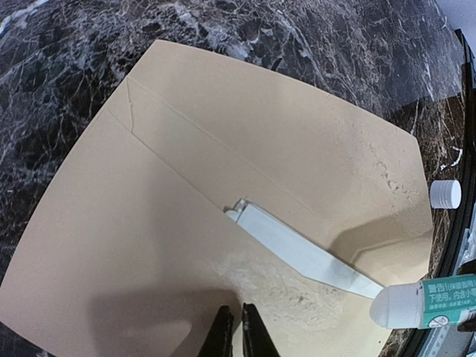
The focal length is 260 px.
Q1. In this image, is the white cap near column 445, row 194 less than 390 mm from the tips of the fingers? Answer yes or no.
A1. yes

